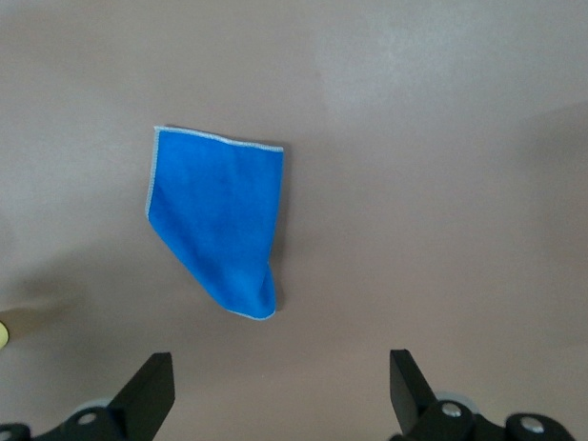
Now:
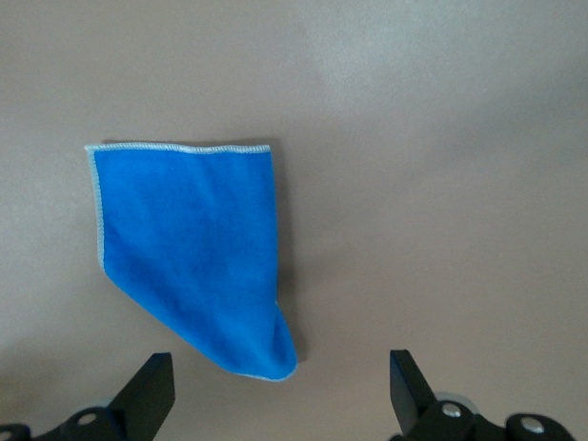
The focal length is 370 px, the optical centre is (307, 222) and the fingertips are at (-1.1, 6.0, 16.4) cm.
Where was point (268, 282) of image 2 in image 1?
[265, 244]
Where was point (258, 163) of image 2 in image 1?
[273, 159]
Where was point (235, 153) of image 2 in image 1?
[259, 149]
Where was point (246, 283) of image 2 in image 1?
[249, 242]
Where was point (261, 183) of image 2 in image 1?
[273, 173]
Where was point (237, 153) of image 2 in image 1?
[260, 149]
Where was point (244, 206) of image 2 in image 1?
[258, 187]
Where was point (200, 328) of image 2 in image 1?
[209, 271]
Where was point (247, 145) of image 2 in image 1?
[268, 145]
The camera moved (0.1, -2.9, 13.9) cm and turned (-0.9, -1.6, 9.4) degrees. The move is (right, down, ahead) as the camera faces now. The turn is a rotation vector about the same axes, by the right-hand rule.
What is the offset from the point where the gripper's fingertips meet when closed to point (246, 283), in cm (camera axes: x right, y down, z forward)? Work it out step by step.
In image 1: (249, 242)
Lens distortion: small
With the camera's turn undone = (249, 242) rotated by (0.9, 1.6, -9.4) degrees = (263, 244)
Shift in y = 244 - 283 = -39 px
Pixels from centre = 244 - 222 = 22 px
Depth = (focal length × move down - pixels from centre × move ahead) / shift = (370 × (-2.9) - 22 × 13.9) / (-39) = (-1073 - 305.8) / (-39) = -1378.8 / (-39) = 35.4 cm
Right of the camera = (x - centre x) × depth / focal length = (246 - 307) × 35.4 / 370 = -5.8 cm
Down from the camera = (y - centre y) × depth / focal length = (283 - 222) × 35.4 / 370 = 5.8 cm
From the fingertips = (right, down, depth) - fingertips = (-5.8, 5.8, 35.4) - (-1.1, 6.0, 16.4) = (-4.7, -0.2, 19.0) cm
Between the fingers? no
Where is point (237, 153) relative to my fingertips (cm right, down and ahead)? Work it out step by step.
In image 1: (260, 149)
Lens distortion: small
With the camera's turn undone = (260, 149) rotated by (0.9, 1.6, -9.4) degrees = (259, 151)
Shift in x = 259 - 237 = 22 px
Pixels from centre = 259 - 307 = -48 px
Depth = (focal length × move right - pixels from centre × move ahead) / shift = (370 × 0.1 - (-48) × 13.9) / 22 = (37 - (-667.2)) / 22 = 704.2 / 22 = 32.0 cm
Right of the camera = (x - centre x) × depth / focal length = (237 - 307) × 32.0 / 370 = -6.1 cm
Down from the camera = (y - centre y) × depth / focal length = (153 - 222) × 32.0 / 370 = -6.0 cm
From the fingertips = (right, down, depth) - fingertips = (-6.1, -6.0, 32.0) - (-1.1, 6.0, 16.4) = (-5.0, -12.0, 15.6) cm
Between the fingers? no
